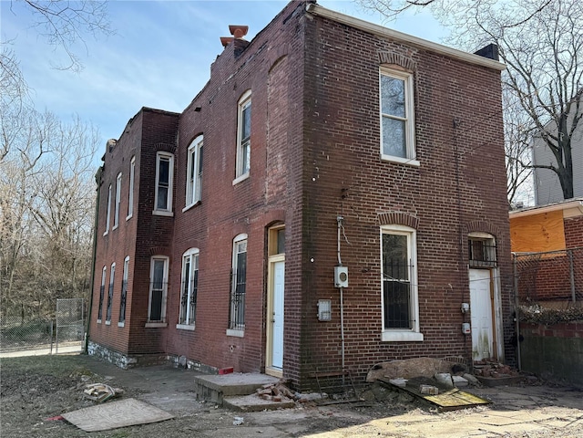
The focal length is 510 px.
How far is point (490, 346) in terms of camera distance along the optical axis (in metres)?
11.1

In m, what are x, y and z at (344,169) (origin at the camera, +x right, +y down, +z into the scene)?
(1.02, -0.95, 9.72)

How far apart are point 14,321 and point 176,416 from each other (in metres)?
24.7

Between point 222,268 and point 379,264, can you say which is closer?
point 379,264

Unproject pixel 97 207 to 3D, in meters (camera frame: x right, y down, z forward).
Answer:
(-9.37, -0.55, 24.50)

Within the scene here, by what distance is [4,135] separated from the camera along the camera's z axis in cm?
1811

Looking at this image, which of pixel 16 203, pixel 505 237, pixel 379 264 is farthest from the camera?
pixel 16 203

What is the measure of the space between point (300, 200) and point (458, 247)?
384cm

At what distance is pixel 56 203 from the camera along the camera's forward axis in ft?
111

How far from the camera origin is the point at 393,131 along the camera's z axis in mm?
10703

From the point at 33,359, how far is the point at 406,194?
48.2 feet

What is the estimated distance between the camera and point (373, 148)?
10.1 metres

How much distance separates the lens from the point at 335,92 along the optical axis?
32.5 ft

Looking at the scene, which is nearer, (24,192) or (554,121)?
(554,121)

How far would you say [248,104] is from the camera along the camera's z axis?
12422 millimetres

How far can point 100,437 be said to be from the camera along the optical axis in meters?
6.69

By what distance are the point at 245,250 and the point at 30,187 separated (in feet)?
83.6

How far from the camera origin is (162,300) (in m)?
16.3

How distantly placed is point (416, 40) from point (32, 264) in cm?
2852

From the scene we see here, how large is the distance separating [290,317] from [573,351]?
18.8ft

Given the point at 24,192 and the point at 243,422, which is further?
the point at 24,192

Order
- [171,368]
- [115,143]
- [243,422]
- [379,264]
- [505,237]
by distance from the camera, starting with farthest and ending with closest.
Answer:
1. [115,143]
2. [171,368]
3. [505,237]
4. [379,264]
5. [243,422]

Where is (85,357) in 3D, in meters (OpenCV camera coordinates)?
(-7.90, 5.28, 19.47)
